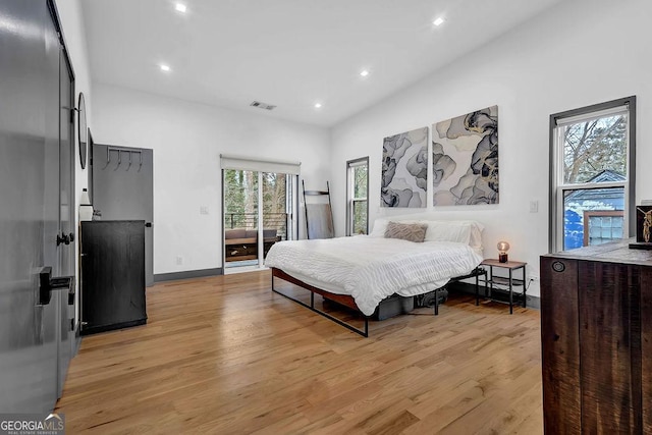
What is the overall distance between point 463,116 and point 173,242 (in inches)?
190

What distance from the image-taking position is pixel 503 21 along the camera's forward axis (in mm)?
3469

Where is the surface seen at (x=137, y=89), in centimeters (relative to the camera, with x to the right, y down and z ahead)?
(-294, -200, 471)

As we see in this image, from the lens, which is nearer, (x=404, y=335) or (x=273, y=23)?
(x=404, y=335)

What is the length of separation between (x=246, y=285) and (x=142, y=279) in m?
1.79

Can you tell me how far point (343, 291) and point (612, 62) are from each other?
3.34 metres

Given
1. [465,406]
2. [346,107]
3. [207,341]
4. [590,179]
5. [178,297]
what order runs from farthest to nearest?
1. [346,107]
2. [178,297]
3. [590,179]
4. [207,341]
5. [465,406]

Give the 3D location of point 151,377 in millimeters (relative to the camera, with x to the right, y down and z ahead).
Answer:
(-1179, 1079, 2045)

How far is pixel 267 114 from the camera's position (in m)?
5.94

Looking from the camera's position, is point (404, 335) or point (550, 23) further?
point (550, 23)

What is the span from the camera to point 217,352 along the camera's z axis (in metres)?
2.40

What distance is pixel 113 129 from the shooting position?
4.55 meters

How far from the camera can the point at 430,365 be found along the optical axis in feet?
7.15

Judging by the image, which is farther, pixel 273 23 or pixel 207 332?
pixel 273 23

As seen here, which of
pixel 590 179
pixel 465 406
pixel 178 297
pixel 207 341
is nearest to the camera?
pixel 465 406

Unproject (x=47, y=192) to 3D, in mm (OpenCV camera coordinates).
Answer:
(-1246, -114, 1355)

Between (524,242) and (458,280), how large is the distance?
860mm

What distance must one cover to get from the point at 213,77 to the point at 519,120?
412 cm

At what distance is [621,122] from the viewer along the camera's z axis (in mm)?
2904

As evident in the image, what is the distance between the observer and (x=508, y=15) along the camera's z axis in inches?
133

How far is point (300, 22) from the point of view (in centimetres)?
331

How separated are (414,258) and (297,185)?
379 cm

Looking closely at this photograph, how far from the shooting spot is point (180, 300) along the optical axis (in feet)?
12.7
